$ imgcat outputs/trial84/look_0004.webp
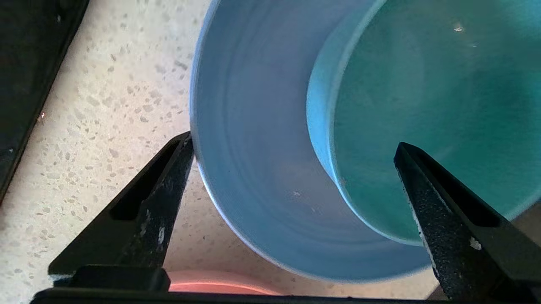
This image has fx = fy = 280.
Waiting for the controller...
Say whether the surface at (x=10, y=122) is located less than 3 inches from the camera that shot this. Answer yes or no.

No.

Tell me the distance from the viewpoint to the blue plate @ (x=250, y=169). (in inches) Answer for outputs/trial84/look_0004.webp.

About 5.7 inches.

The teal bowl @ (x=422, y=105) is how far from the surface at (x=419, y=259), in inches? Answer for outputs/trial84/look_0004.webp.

About 3.6 inches.

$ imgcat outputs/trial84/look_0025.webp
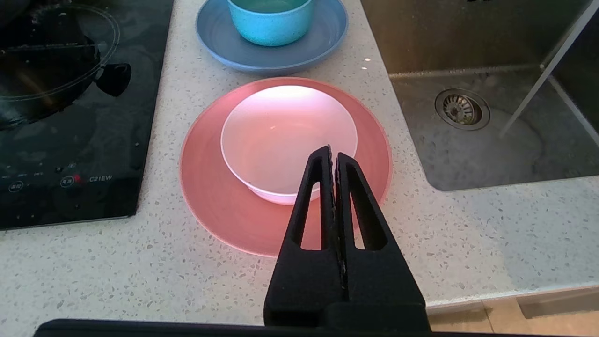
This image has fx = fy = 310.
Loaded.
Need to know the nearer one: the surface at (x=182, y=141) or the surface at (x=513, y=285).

The surface at (x=513, y=285).

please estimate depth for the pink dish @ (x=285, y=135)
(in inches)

About 11.3 inches.

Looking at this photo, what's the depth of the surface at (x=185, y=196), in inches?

About 9.4 inches.

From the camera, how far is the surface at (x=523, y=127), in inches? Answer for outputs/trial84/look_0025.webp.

About 22.9 inches.

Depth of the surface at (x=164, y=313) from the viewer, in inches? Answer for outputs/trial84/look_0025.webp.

About 8.9 inches.

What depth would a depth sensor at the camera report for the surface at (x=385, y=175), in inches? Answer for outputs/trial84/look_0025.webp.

About 10.5 inches.

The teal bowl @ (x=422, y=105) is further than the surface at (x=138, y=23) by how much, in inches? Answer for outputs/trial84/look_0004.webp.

About 1.2 inches.

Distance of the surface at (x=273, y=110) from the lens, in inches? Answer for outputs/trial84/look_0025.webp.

About 11.1 inches.

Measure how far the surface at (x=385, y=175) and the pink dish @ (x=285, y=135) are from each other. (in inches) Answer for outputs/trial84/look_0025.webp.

About 3.9 inches.

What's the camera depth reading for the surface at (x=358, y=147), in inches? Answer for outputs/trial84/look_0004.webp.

About 6.1 inches.

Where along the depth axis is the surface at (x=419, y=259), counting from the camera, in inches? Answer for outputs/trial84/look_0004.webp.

About 6.5 inches.

